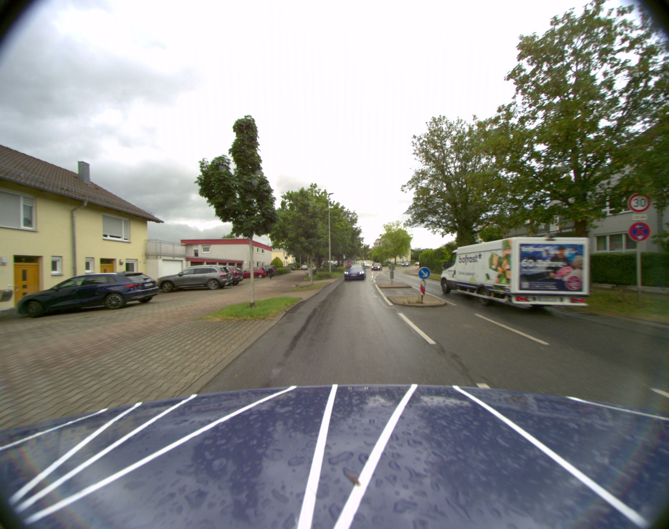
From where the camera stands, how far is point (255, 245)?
3998 cm

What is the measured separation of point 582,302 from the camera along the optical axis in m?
5.55

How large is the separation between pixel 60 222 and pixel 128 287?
7007mm

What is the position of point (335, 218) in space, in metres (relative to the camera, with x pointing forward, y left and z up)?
(29.30, 0.03, 6.10)

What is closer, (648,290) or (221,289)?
(648,290)

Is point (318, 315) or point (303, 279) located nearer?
point (318, 315)

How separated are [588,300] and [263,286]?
59.6 ft

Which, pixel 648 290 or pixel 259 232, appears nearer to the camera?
pixel 259 232

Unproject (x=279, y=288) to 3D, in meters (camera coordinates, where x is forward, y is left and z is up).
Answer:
(17.47, 4.17, -1.58)

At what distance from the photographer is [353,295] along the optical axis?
13.4 metres

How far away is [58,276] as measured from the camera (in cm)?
1166

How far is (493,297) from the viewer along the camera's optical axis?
7580 millimetres

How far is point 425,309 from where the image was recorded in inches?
326

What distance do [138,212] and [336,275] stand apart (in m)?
17.4

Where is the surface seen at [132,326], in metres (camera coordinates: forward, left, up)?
(6.53, 5.66, -1.63)

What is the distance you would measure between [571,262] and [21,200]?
20.0 meters

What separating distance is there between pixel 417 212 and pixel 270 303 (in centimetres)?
1366

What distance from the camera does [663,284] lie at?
9429mm

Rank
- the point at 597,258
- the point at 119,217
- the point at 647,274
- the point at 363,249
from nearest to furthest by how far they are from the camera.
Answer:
the point at 597,258, the point at 647,274, the point at 119,217, the point at 363,249

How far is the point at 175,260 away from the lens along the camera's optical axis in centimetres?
1912

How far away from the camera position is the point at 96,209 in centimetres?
1347

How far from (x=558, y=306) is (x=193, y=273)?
1785 cm

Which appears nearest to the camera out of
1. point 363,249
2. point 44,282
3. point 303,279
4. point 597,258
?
point 597,258
